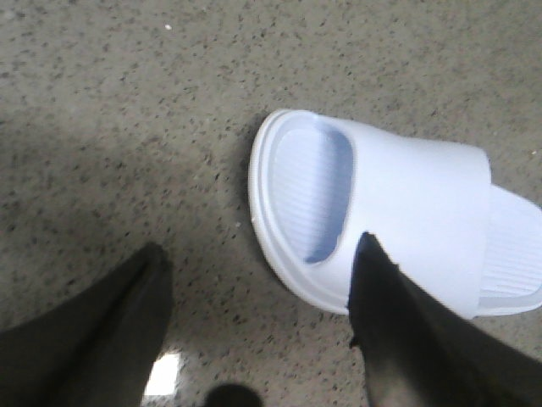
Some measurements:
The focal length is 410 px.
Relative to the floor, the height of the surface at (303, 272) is 2.3 cm.
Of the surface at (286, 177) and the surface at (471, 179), the surface at (471, 179) is higher.
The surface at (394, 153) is 4.6 cm above the floor.
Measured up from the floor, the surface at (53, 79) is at 0.0 cm.
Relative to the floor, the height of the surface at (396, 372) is 12.8 cm.
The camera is 20.2 cm above the floor.
